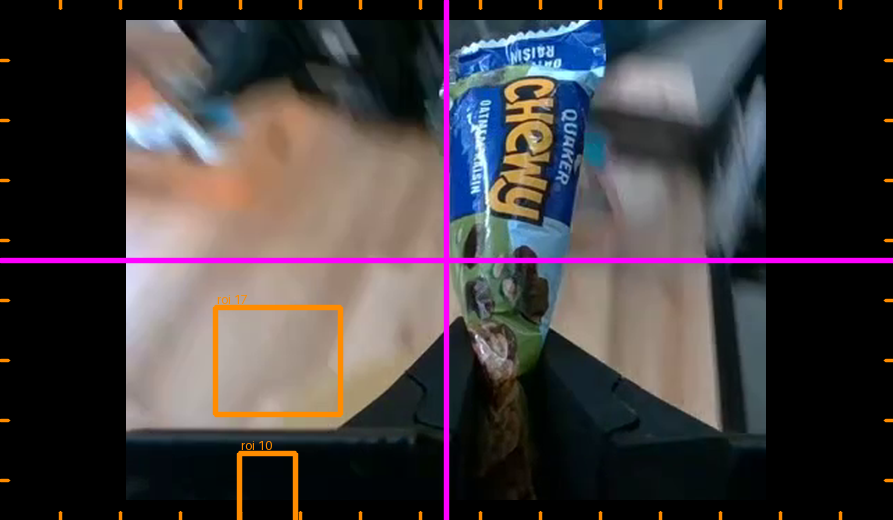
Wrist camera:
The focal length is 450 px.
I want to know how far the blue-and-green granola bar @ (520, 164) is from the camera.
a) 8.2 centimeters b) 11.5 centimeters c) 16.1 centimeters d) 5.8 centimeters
a)
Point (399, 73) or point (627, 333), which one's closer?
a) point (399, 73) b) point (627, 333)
b)
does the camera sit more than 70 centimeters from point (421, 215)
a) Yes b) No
b)
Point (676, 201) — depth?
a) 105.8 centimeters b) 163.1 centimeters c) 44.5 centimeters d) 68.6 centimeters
c)
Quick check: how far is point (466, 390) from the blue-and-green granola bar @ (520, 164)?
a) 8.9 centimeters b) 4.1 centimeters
b)
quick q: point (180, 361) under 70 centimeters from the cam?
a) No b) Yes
b)
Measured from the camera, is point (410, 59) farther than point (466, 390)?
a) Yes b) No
a)
